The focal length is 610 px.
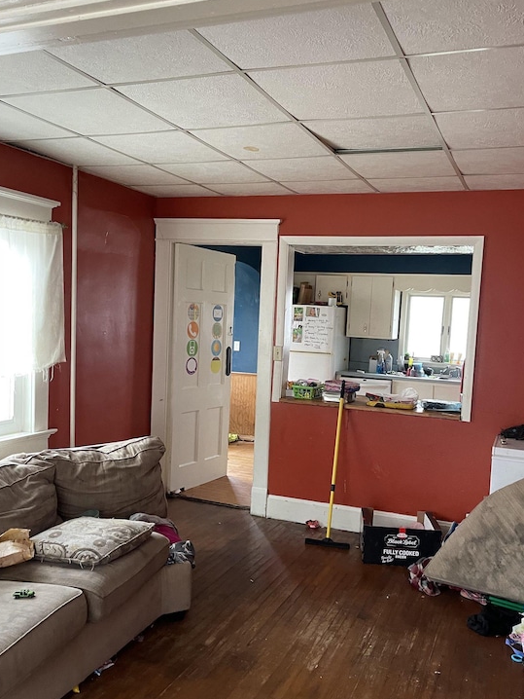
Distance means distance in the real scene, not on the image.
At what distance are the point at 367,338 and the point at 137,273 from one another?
3753 mm

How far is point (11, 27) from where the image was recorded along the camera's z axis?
1.28 meters

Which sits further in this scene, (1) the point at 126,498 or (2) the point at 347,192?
(2) the point at 347,192

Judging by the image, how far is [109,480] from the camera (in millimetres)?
3293

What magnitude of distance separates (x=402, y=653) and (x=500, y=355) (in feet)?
6.97

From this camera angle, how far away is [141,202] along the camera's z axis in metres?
4.93

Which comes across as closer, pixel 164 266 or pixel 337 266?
pixel 164 266

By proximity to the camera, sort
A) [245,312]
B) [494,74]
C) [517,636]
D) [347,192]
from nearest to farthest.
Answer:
[494,74] < [517,636] < [347,192] < [245,312]

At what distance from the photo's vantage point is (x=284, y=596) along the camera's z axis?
11.5ft

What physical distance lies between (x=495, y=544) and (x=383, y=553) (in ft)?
2.90

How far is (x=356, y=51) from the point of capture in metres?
2.05

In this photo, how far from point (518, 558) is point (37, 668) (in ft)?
7.72

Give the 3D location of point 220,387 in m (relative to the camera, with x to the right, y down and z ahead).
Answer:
(-0.39, 0.36, 5.76)

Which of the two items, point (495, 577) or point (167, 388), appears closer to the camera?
point (495, 577)

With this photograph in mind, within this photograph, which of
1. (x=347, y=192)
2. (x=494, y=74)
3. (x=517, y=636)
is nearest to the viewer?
(x=494, y=74)

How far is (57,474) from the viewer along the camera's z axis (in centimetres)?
319

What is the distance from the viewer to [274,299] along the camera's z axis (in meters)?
4.75

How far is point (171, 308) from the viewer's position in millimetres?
5109

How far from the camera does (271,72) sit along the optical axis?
89.8 inches

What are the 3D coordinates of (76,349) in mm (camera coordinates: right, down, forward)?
(-1300, 4, 4313)

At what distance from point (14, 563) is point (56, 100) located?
2027mm

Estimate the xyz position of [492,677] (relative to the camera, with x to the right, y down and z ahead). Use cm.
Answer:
(106, 151, 276)

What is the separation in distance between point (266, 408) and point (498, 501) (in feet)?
6.56
